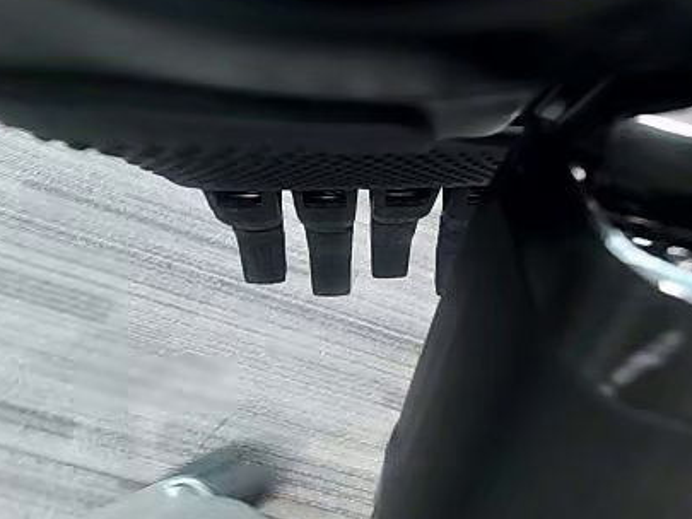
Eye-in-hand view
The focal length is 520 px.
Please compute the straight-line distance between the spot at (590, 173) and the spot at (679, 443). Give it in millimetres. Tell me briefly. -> approx 37 millimetres
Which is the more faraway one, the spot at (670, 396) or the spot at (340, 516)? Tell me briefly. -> My answer is the spot at (340, 516).
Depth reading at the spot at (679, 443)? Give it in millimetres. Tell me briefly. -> Somewhere near 66 millimetres.
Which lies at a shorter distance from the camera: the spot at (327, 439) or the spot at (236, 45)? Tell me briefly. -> The spot at (236, 45) sits closer.
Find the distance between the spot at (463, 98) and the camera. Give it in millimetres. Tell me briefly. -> Roughly 61 millimetres.
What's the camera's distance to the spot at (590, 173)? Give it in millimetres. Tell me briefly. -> Estimated at 69 millimetres.
